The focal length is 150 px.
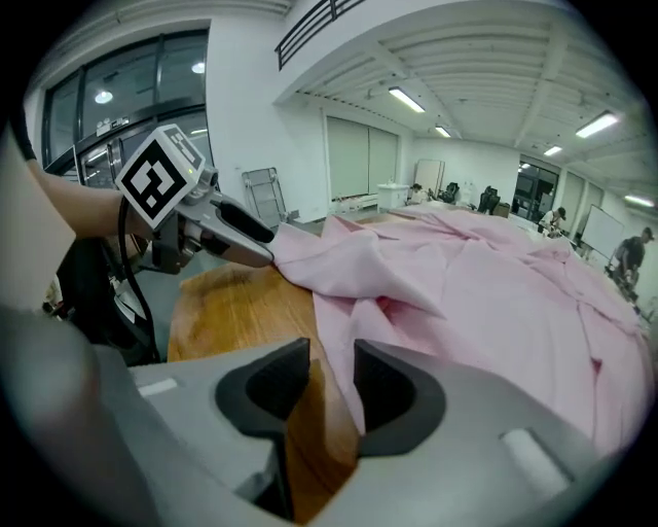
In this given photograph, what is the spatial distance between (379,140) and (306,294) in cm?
585.1

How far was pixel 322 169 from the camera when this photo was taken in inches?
128.31

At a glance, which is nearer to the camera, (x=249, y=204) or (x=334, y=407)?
(x=334, y=407)

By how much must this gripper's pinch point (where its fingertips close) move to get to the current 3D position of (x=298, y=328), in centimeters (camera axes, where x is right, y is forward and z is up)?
(-2.1, 2.4, -0.6)

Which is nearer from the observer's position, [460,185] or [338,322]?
[338,322]

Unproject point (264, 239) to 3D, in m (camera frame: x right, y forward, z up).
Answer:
(-0.101, 0.227, 0.037)

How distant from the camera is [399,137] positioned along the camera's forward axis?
4.455 m

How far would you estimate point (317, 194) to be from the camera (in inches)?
135.45

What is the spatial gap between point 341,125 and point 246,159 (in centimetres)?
258.7

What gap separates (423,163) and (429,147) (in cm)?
67.0

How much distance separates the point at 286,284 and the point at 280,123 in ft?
11.561

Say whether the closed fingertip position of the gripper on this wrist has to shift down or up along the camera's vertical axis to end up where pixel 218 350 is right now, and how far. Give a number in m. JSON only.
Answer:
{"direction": "down", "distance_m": 0.024}

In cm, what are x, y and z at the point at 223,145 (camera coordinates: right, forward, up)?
(-180.6, 192.6, 199.1)

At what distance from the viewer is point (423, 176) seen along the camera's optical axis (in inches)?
198.21

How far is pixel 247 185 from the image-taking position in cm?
236.8

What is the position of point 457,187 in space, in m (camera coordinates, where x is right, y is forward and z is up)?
(4.561, 4.327, 2.724)

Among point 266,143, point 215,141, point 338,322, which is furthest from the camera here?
point 266,143

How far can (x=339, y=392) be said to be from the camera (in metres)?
0.085

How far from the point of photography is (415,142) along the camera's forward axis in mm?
4743

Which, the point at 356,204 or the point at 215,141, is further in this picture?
the point at 356,204

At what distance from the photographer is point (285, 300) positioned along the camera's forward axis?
0.163 m

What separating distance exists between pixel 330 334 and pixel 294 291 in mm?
71

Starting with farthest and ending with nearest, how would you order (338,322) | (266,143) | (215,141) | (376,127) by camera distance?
1. (376,127)
2. (266,143)
3. (215,141)
4. (338,322)

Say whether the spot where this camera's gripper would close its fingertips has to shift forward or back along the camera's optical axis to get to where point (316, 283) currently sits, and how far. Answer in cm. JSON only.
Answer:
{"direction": "forward", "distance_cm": 6.4}

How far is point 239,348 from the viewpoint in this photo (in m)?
0.113

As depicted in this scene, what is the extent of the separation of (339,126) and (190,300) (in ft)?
15.071

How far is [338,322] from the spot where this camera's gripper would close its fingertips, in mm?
28
